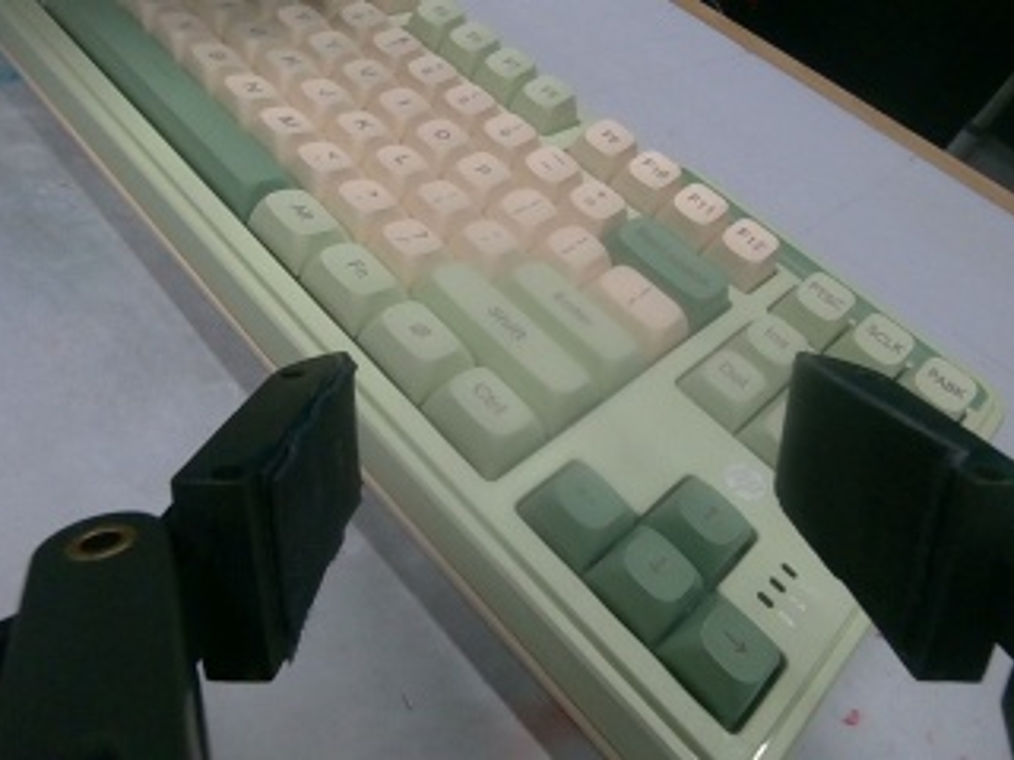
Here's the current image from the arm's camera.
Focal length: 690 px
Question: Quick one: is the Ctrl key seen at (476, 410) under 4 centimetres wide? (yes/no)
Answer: yes

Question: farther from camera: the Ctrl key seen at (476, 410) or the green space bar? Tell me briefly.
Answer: It's the green space bar.

